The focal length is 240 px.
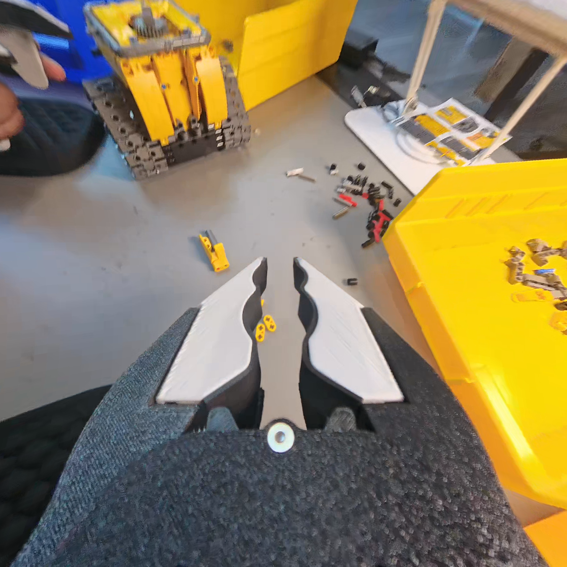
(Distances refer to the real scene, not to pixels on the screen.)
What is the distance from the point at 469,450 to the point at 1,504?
234 millimetres

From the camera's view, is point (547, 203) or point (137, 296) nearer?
point (137, 296)

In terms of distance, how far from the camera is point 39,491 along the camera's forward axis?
13.9 centimetres

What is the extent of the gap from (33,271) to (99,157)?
16.3 cm

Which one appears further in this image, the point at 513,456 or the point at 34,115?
the point at 34,115

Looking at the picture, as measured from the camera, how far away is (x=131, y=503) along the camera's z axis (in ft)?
0.139

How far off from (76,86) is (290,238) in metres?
0.412

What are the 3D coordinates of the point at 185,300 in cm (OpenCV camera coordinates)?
(-9.2, 1.6, 22.2)

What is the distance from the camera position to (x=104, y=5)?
22.0cm

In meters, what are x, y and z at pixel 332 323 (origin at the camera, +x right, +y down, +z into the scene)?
(0.018, 0.015, 0.087)

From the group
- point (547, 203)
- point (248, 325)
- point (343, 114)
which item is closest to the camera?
point (248, 325)

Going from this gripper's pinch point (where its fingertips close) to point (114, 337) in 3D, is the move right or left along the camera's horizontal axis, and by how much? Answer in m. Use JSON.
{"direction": "left", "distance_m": 0.143}

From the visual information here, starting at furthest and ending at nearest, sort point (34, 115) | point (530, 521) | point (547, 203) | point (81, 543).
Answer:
point (34, 115) → point (547, 203) → point (530, 521) → point (81, 543)

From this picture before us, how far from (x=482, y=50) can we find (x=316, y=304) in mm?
3778

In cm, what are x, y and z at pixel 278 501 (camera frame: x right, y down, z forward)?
(-0.1, 3.9, 4.3)

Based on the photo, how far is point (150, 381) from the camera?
6.7 centimetres

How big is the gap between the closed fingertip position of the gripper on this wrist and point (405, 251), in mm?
121

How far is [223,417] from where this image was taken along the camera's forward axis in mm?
58

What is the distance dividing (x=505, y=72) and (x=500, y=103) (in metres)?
0.531

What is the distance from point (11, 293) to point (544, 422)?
470mm

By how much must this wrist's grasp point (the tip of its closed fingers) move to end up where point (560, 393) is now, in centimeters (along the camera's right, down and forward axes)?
(24.3, 11.1, 5.6)

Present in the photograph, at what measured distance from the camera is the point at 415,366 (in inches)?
2.83

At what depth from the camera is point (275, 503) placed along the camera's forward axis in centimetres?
4.3

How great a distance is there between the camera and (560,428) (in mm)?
196

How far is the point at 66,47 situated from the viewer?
307 millimetres

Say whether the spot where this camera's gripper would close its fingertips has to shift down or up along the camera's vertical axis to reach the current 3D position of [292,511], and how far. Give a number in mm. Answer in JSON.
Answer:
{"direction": "down", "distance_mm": 54}

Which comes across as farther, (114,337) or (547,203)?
(547,203)
